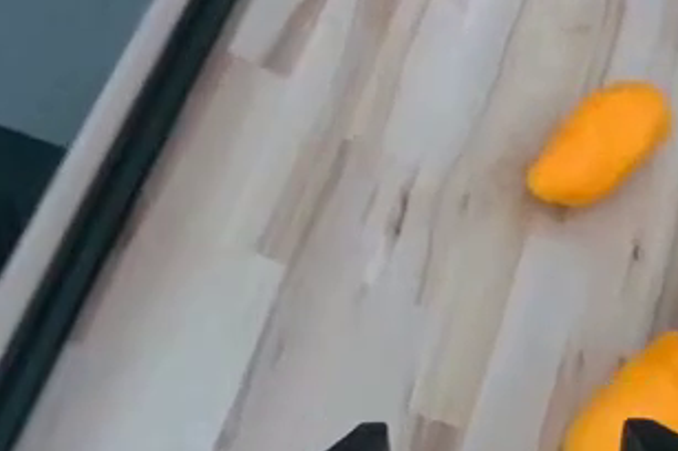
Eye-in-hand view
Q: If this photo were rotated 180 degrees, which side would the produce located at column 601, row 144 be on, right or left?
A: Left.
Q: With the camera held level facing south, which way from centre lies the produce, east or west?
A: West.
